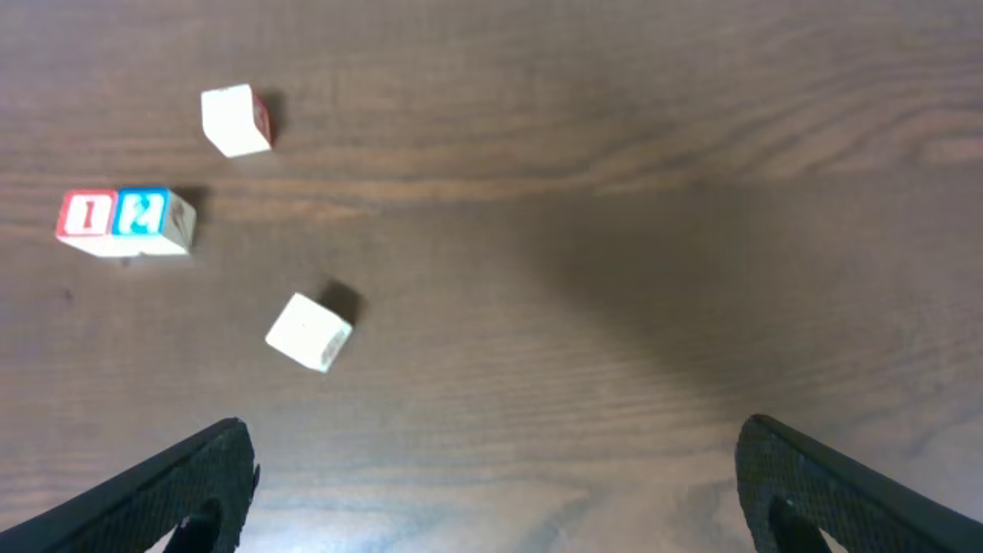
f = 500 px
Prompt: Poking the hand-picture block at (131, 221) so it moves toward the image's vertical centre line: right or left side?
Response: left

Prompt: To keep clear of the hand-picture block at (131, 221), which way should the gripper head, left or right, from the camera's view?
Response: right

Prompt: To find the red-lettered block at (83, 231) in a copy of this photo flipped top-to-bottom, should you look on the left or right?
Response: left

